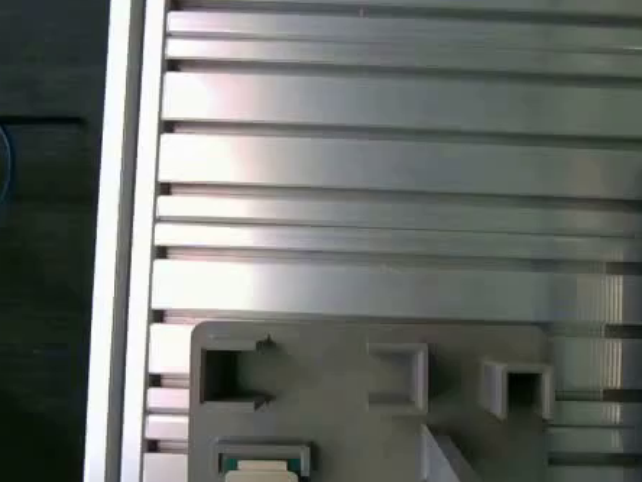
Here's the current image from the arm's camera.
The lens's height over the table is 353 mm.
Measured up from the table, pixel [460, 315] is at 0 mm.
